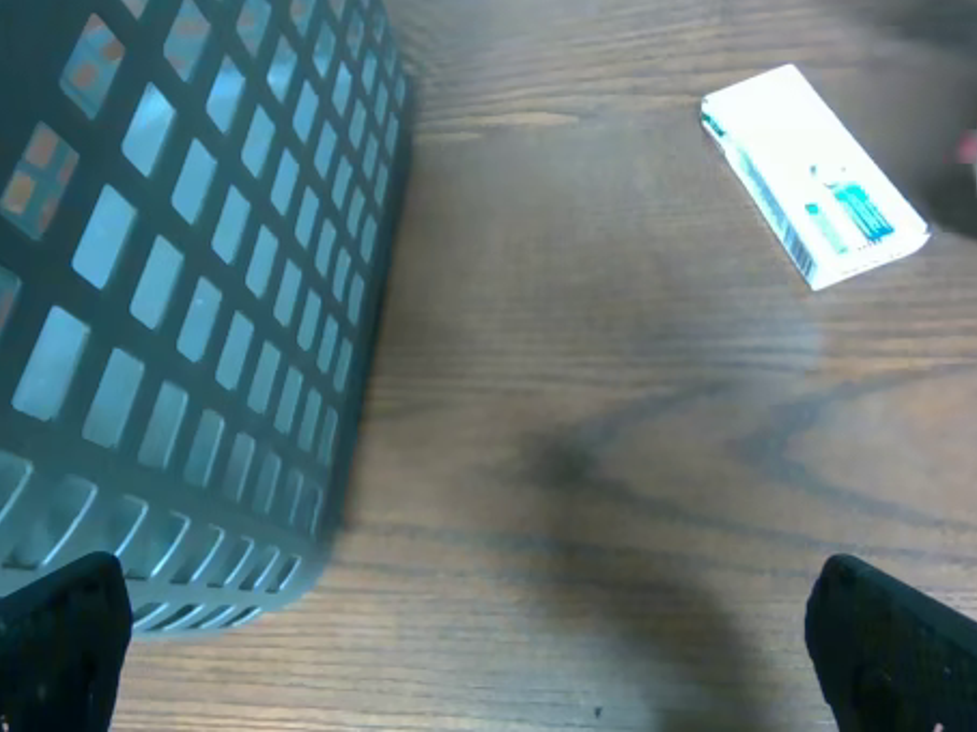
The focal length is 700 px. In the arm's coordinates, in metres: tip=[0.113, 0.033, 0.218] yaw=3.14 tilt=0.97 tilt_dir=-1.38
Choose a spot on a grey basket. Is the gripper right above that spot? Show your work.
Grey basket: pixel (80, 311)
Going straight down, the gripper lands at: (606, 676)
Error right in the picture ≈ -0.097 m
Error up in the picture ≈ 0.068 m
Picture right, in the arm's axes = (cos(yaw), sin(yaw)) = (cos(3.14), sin(3.14)) = (-1.000, 0.002)
Picture up, in the arm's axes = (-sin(yaw), cos(yaw)) = (-0.002, -1.000)
Move = error right * picture right + error up * picture up = -0.097 * (-1.000, 0.002) + 0.068 * (-0.002, -1.000) = (0.097, -0.068) m
Target = tip + move = (0.113, 0.033) + (0.097, -0.068) = (0.210, -0.035) m
Distance to move = sqrt(0.097^2 + (-0.068)^2) = 0.118 m
Lined up (within 0.02 m)? 0.118 >= 0.02, so no
